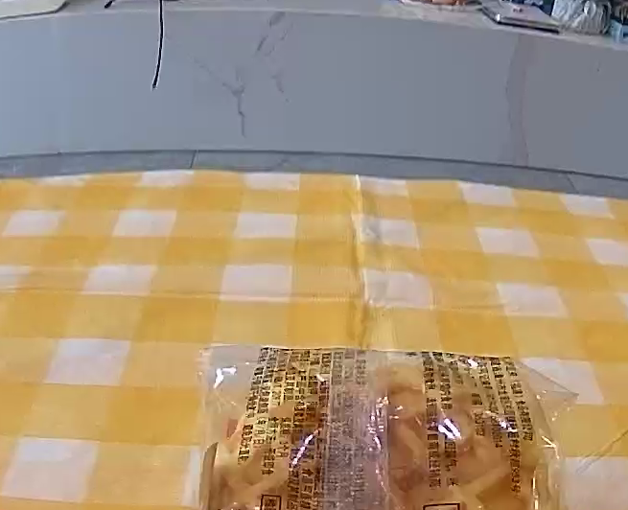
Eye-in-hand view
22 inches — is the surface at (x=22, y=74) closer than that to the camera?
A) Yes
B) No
B) No
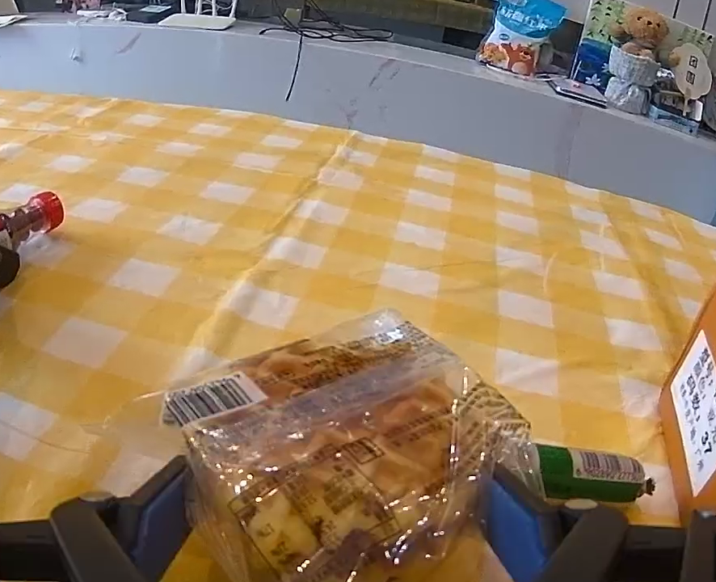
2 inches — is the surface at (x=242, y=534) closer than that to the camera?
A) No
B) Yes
A) No
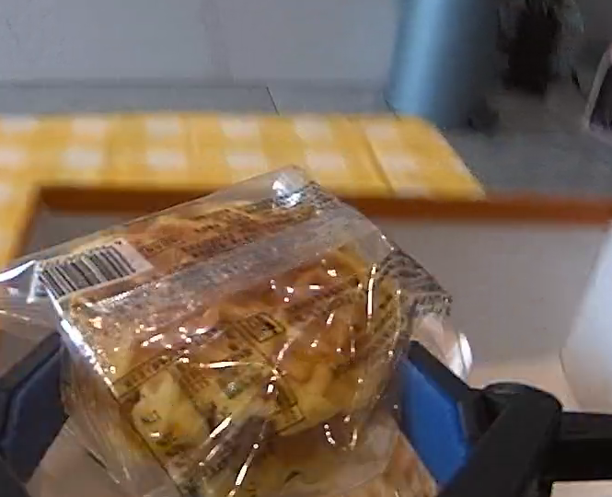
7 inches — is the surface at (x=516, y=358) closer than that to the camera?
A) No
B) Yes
A) No
